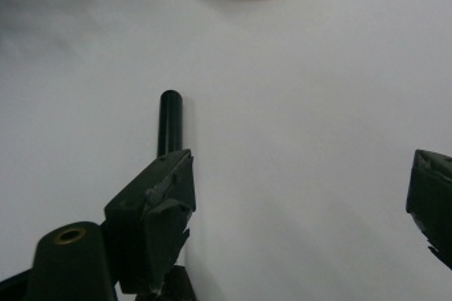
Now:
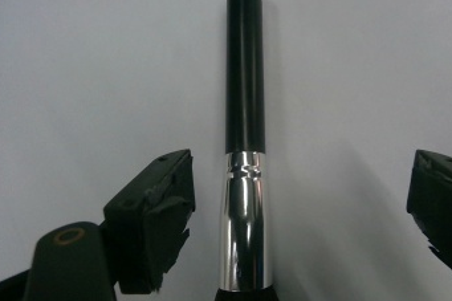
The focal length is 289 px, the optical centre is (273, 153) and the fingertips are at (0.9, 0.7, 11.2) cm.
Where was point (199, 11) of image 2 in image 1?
[144, 108]
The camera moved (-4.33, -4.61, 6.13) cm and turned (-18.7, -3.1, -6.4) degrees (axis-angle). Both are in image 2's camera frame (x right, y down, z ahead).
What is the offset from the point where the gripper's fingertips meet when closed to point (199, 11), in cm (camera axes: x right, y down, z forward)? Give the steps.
Match in image 1: (144, 108)
Lens distortion: small
Without the rotation = (144, 108) rotated by (18.7, 3.1, 6.4) degrees = (160, -11)
Shift in x = 160 - 199 = -39 px
Pixels from centre = 160 - 273 = -113 px
Depth = (focal length * move right - pixels from centre * move ahead) / shift = (289 * (-4.33) - (-113) * 6.13) / (-39) = (-1251.37 - (-692.69)) / (-39) = -558.68 / (-39) = 14.3 cm
Right of the camera = (x - centre x) * depth / focal length = (199 - 273) * 14.3 / 289 = -3.7 cm
Down from the camera = (y - centre y) * depth / focal length = (11 - 153) * 14.3 / 289 = -7.0 cm
Offset = (right, down, depth) - fingertips = (-3.7, -7.0, 14.3) - (0.9, 0.7, 11.2) = (-4.6, -7.7, 3.1) cm
Would closing now pinch that exact spot? no
